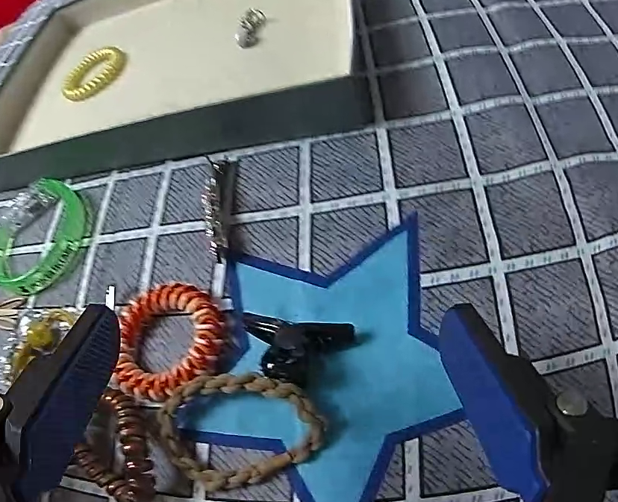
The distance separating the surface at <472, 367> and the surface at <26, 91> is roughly 40.0 centimetres.
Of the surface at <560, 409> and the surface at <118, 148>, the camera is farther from the surface at <118, 148>.
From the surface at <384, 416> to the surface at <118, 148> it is 19.5 centimetres.
